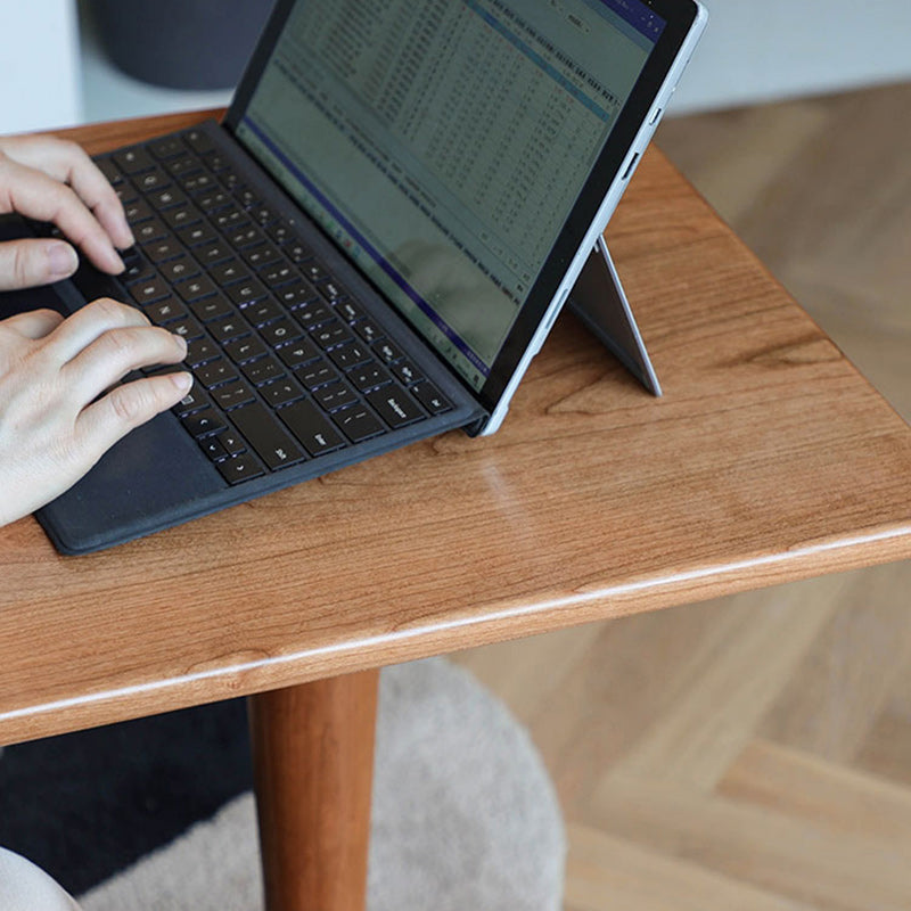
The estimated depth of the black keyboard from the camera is 4.3 ft.
